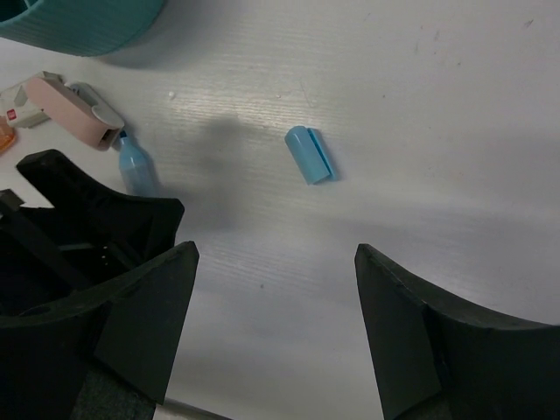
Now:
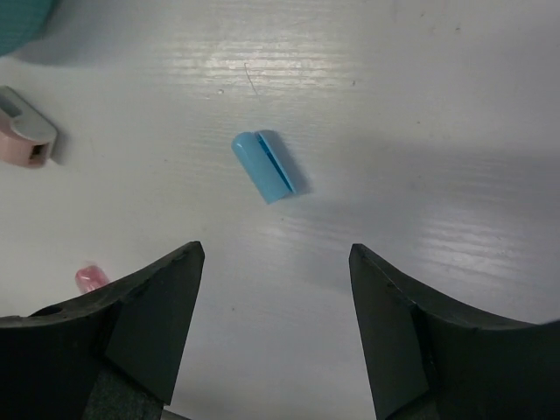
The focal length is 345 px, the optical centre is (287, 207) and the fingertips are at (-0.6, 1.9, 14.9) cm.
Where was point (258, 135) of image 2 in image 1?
[309, 129]
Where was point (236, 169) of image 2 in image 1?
[284, 156]
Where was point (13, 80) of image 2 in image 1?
[93, 79]
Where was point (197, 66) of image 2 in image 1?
[261, 78]
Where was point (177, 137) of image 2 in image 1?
[235, 131]
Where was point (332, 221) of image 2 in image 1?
[359, 203]
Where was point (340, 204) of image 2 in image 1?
[367, 189]
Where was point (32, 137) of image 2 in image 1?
[108, 122]
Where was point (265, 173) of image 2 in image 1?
[314, 157]
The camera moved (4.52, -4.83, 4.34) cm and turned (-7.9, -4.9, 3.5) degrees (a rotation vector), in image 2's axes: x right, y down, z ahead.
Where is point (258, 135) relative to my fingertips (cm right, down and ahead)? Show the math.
Same point in image 1: (309, 129)
Lens distortion: small
Corrected for the turn = (309, 129) rotated by (7.9, 4.9, -3.5) degrees = (334, 74)
Parallax in x = 334 - 258 = 76 px
Pixels from centre = 334 - 287 = 47 px
Depth = (focal length * move right - pixels from centre * move ahead) / parallax = (345 * 4.52 - 47 * 4.34) / 76 = (1559.4 - 203.98) / 76 = 1355.42 / 76 = 17.8 cm
Right of the camera = (x - centre x) * depth / focal length = (258 - 287) * 17.8 / 345 = -1.5 cm
Down from the camera = (y - centre y) * depth / focal length = (135 - 207) * 17.8 / 345 = -3.7 cm
Offset = (right, down, depth) - fingertips = (-1.5, -3.7, 17.8) - (-0.6, 1.9, 14.9) = (-0.9, -5.6, 2.9) cm
Between the fingers? no
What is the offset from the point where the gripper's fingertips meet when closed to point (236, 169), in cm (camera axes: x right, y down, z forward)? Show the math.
Same point in image 1: (284, 156)
Lens distortion: small
Corrected for the turn = (284, 156) rotated by (7.9, 4.9, -3.5) degrees = (309, 105)
Parallax in x = 309 - 236 = 73 px
Pixels from centre = 309 - 287 = 22 px
Depth = (focal length * move right - pixels from centre * move ahead) / parallax = (345 * 4.52 - 22 * 4.34) / 73 = (1559.4 - 95.48) / 73 = 1463.92 / 73 = 20.1 cm
Right of the camera = (x - centre x) * depth / focal length = (236 - 287) * 20.1 / 345 = -3.0 cm
Down from the camera = (y - centre y) * depth / focal length = (169 - 207) * 20.1 / 345 = -2.2 cm
Offset = (right, down, depth) - fingertips = (-3.0, -2.2, 20.1) - (-0.6, 1.9, 14.9) = (-2.4, -4.1, 5.2) cm
Between the fingers? no
